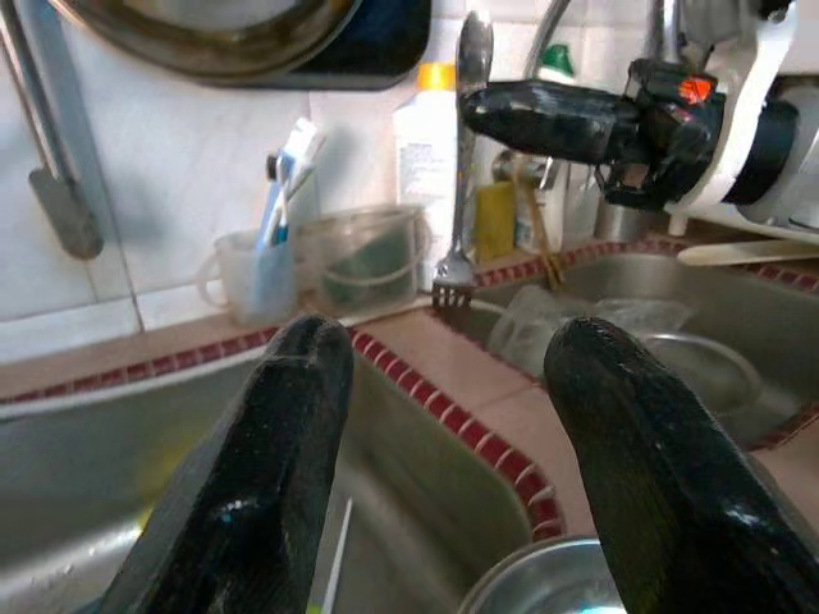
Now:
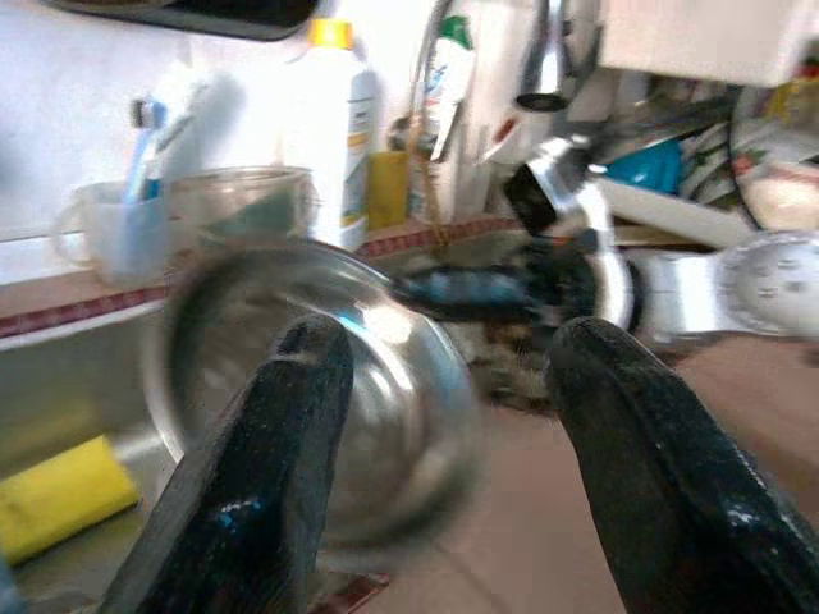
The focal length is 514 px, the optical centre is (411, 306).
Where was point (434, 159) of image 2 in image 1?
[541, 187]
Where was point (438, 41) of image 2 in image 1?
[541, 70]
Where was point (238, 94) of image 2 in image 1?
[354, 142]
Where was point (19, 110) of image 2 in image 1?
[173, 175]
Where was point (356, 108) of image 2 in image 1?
[462, 144]
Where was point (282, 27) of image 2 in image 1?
[391, 76]
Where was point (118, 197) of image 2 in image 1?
[251, 244]
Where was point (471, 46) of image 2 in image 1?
[574, 72]
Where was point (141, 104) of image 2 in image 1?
[272, 159]
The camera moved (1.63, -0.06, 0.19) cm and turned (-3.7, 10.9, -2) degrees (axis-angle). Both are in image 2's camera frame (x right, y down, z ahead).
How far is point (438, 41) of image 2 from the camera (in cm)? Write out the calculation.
In image 1: (541, 70)
Lens distortion: small
Corrected for the turn = (541, 70) rotated by (3.7, -10.9, 2) degrees = (452, 40)
Parallax in x = 452 - 438 = 14 px
Pixels from centre = 452 - 411 = 41 px
Depth = (focal length * move right - pixels from centre * move ahead) / parallax = (514 * 1.63 - 41 * 0.19) / 14 = (837.82 - 7.79) / 14 = 830.03 / 14 = 59.3 cm
